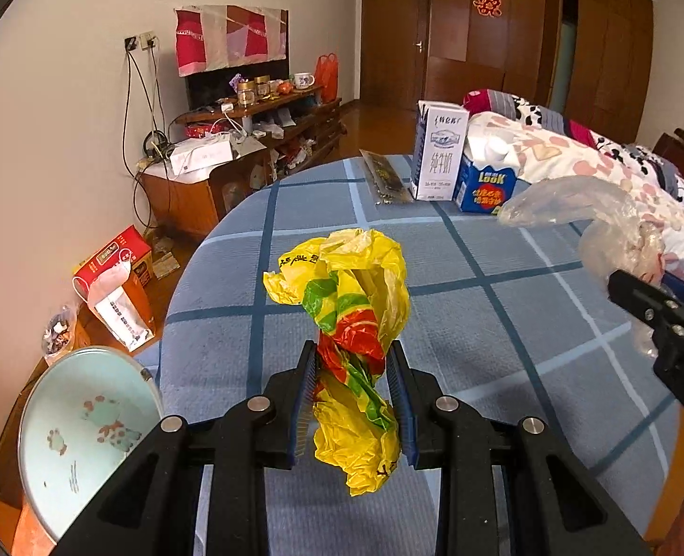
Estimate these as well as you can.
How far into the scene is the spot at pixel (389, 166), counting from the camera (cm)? 40.8 centimeters.
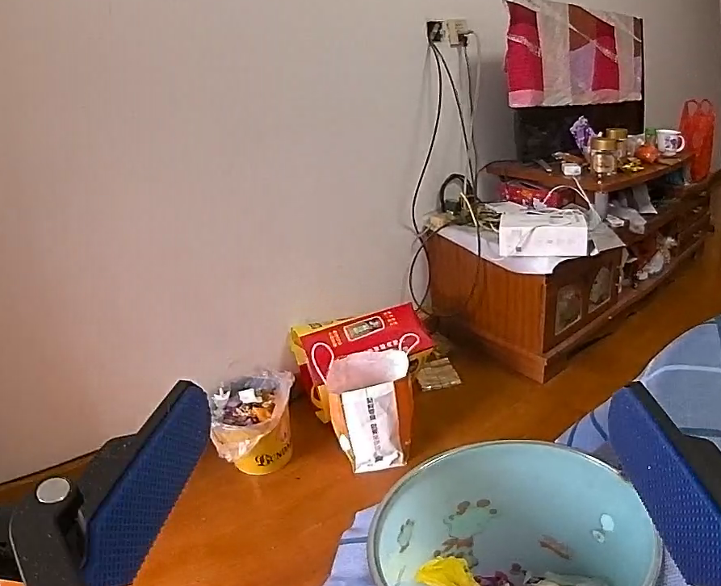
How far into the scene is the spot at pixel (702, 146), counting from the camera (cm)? 170.7 centimeters.
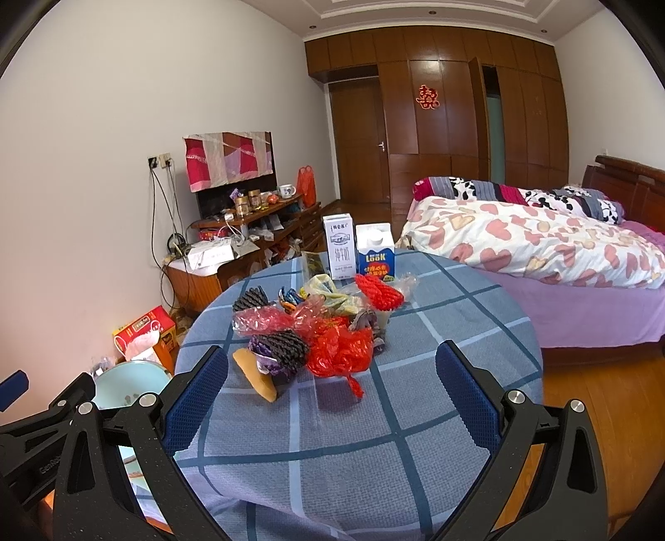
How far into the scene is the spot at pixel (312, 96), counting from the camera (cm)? 306.5 centimeters.
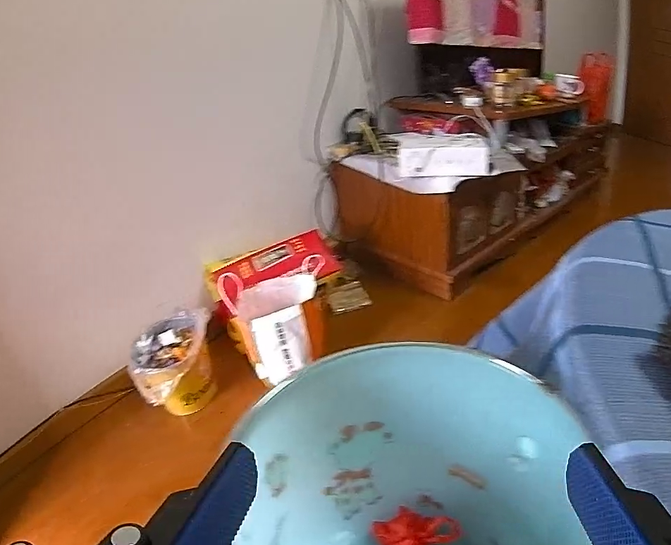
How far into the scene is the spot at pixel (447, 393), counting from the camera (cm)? 30.6 centimeters.
